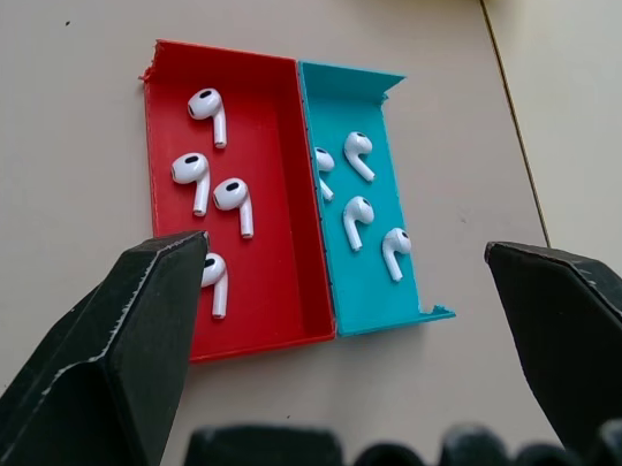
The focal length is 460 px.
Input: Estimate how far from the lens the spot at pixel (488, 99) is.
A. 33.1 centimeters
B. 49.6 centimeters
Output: A
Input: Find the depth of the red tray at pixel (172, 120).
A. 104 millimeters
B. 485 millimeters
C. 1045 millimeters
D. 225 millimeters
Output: D
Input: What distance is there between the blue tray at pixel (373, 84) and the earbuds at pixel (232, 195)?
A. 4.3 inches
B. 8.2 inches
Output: A
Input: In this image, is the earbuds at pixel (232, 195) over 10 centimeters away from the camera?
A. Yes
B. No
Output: A
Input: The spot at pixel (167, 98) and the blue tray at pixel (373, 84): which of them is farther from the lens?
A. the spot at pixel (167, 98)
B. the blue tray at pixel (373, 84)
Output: B
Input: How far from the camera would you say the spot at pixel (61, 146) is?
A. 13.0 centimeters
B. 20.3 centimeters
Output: B
